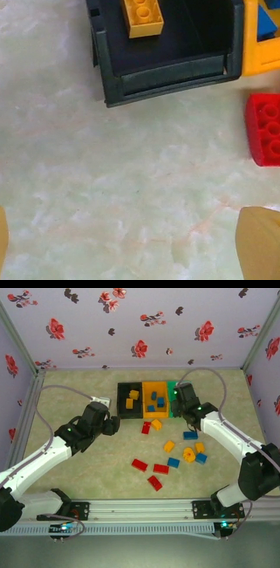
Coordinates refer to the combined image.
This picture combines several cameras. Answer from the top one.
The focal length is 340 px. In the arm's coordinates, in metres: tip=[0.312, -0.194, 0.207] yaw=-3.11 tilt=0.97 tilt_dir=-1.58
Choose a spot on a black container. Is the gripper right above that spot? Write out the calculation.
Black container: pixel (166, 73)
Going straight down, the gripper lands at: (107, 240)
Error right in the picture ≈ 0.044 m
Error up in the picture ≈ 0.126 m
Picture right, in the arm's axes = (cos(yaw), sin(yaw)) = (cos(-3.11), sin(-3.11)) = (-1.000, -0.032)
Picture up, in the arm's axes = (-sin(yaw), cos(yaw)) = (0.032, -1.000)
Move = error right × picture right + error up × picture up = 0.044 × (-1.000, -0.032) + 0.126 × (0.032, -1.000) = (-0.040, -0.127) m
Goal = tip + move = (0.312, -0.194) + (-0.040, -0.127) = (0.272, -0.321) m
Length of the move = √((-0.040)² + (-0.127)²) = 0.133 m
Lined up (within 0.02 m)? 0.133 ≥ 0.02, so no
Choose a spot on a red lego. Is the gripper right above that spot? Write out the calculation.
Red lego: pixel (272, 128)
Going straight down, the gripper lands at: (107, 240)
Error right in the picture ≈ 0.139 m
Error up in the picture ≈ 0.089 m
Picture right, in the arm's axes = (cos(yaw), sin(yaw)) = (cos(-3.11), sin(-3.11)) = (-1.000, -0.032)
Picture up, in the arm's axes = (-sin(yaw), cos(yaw)) = (0.032, -1.000)
Move = error right × picture right + error up × picture up = 0.139 × (-1.000, -0.032) + 0.089 × (0.032, -1.000) = (-0.136, -0.093) m
Goal = tip + move = (0.312, -0.194) + (-0.136, -0.093) = (0.176, -0.287) m
Length of the move = √((-0.136)² + (-0.093)²) = 0.165 m
Lined up (within 0.02 m)? 0.165 ≥ 0.02, so no
